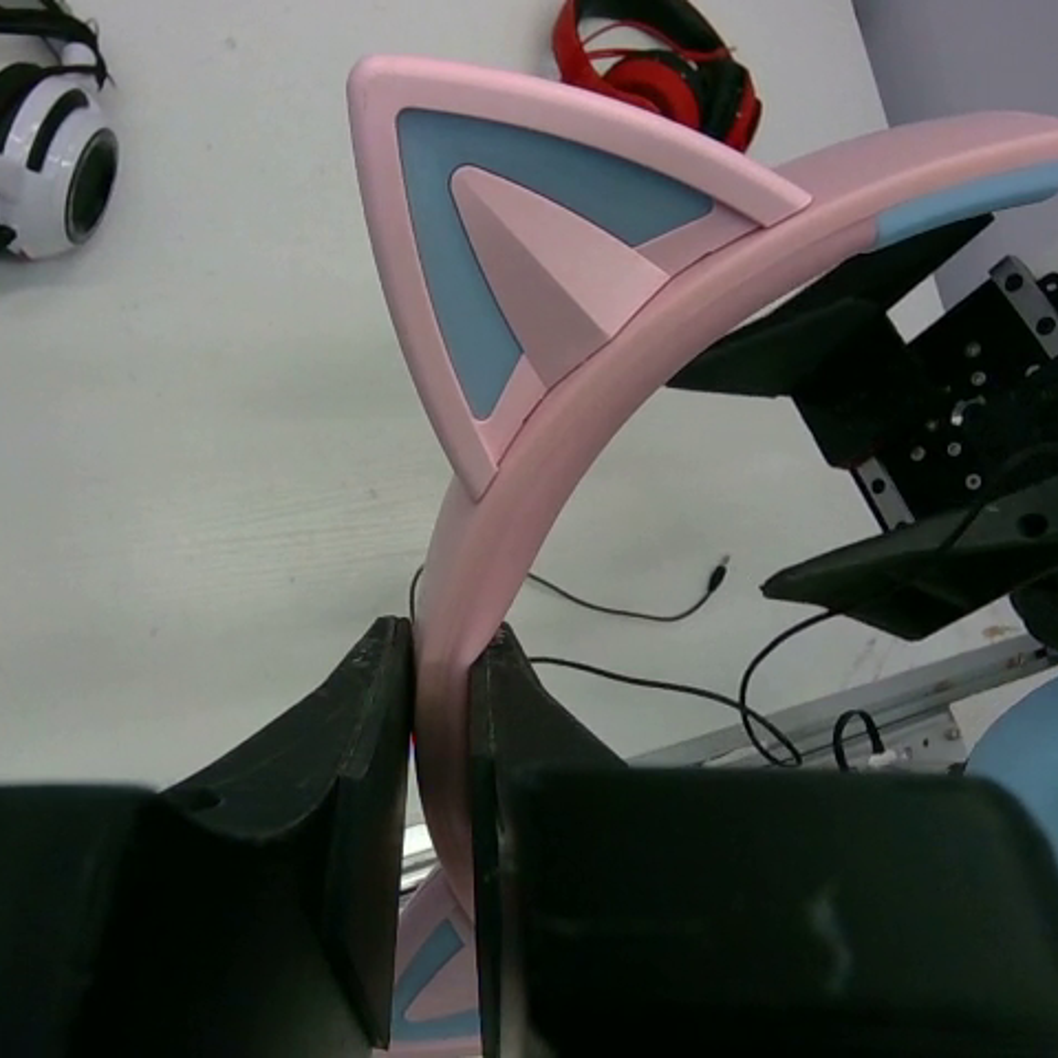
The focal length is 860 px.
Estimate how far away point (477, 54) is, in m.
0.654
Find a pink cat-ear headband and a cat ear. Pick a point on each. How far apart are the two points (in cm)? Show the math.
Pink cat-ear headband: at (569, 243), depth ≈ 9.6 cm
Cat ear: at (536, 208), depth ≈ 9.5 cm
Gap across the image ≈ 0.5 cm
Depth gap = 9.6 - 9.5 = 0.1 cm
Straight-line distance = sqrt(gap across the image^2 + depth gap^2) = sqrt(0.5^2 + 0.1^2) = 0.5 cm
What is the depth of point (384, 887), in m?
0.098
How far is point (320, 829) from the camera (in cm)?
6.1
